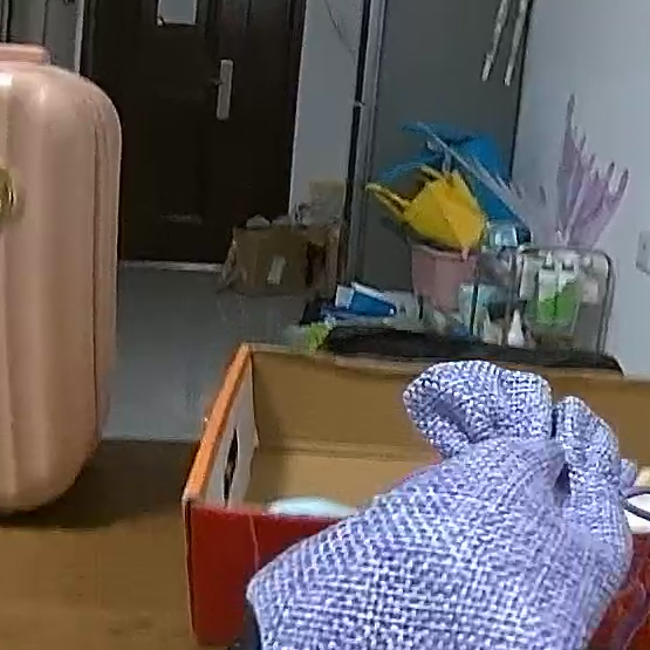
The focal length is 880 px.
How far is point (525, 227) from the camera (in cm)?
233.0
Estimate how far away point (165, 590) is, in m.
0.402
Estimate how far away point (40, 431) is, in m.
0.416
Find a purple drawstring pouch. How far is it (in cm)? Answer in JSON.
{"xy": [428, 630], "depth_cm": 12.2}
